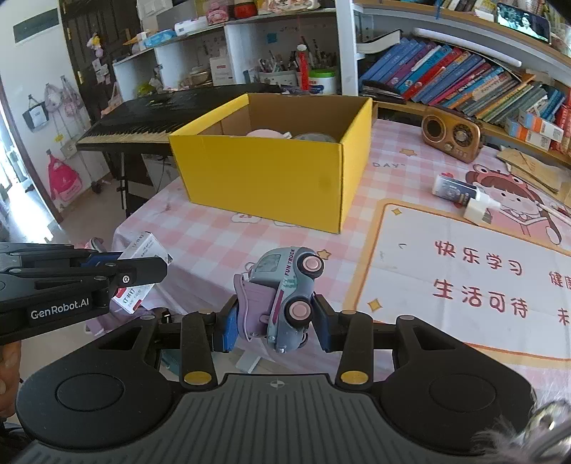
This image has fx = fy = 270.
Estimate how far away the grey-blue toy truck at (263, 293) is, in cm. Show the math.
True size ≈ 3.9 cm
Edge pixels: (234, 287), (312, 304)
Apparent size = √((312 − 234)² + (304 − 287)²) = 80 px
Depth = focal length × true size / apparent size = 270 × 3.9 / 80 = 13.2 cm
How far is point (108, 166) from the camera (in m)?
2.213
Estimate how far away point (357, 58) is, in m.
0.560
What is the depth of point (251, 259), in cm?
30.7
